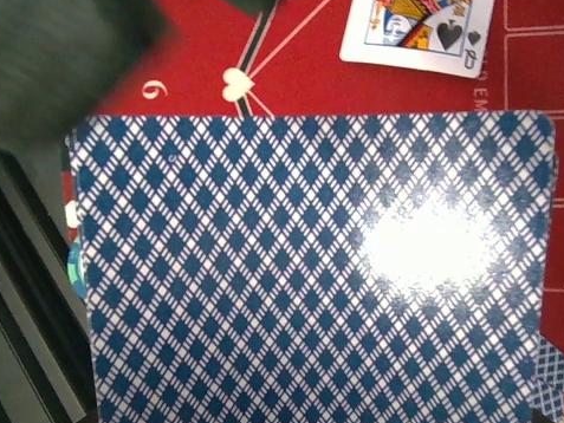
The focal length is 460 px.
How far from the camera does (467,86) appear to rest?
0.20 meters

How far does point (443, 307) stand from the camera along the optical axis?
0.06 m

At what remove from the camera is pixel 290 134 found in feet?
0.20

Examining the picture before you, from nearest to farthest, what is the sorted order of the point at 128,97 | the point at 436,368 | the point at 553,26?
the point at 436,368 < the point at 553,26 < the point at 128,97

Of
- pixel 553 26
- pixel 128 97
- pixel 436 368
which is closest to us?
pixel 436 368

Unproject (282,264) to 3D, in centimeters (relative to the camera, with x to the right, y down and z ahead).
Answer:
(0.0, 0.7, 6.1)

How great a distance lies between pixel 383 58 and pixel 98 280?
0.590ft

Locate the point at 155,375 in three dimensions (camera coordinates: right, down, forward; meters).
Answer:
(-0.017, 0.022, 0.062)

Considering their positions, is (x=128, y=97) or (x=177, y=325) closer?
(x=177, y=325)

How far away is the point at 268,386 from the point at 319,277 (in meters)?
0.02

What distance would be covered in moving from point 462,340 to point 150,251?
4.3 centimetres

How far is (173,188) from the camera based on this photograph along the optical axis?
62mm

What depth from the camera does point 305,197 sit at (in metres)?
0.06

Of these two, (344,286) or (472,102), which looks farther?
(472,102)

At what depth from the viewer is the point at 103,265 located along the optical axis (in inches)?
2.43

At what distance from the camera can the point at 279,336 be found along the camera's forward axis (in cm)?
6.1

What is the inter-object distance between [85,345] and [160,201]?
205mm

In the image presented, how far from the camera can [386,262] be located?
5.9 cm

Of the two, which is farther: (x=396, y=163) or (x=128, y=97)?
(x=128, y=97)

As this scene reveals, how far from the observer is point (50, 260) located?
243 mm

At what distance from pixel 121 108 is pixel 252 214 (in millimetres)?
203

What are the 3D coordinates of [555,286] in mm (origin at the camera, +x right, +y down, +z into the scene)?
(111, 30, 181)
